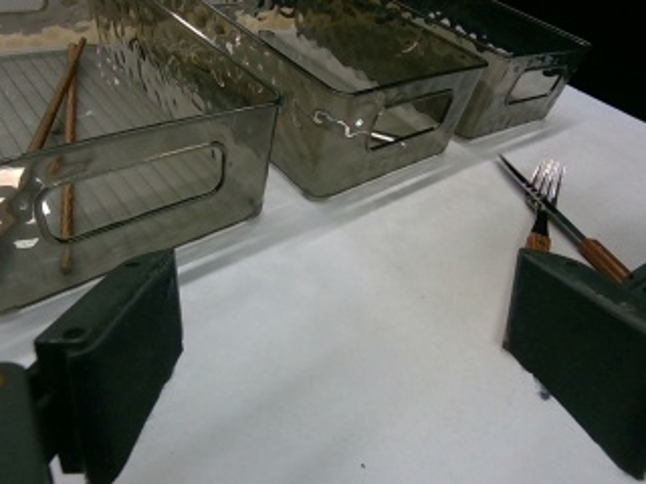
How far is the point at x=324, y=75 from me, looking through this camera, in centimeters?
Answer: about 43.3cm
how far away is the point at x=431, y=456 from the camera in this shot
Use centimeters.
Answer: about 18.3cm
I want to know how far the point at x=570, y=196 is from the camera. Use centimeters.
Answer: about 36.3cm
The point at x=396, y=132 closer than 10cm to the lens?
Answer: no
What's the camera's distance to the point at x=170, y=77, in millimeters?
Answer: about 296mm
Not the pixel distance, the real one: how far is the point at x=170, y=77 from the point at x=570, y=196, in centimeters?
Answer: about 32.3cm
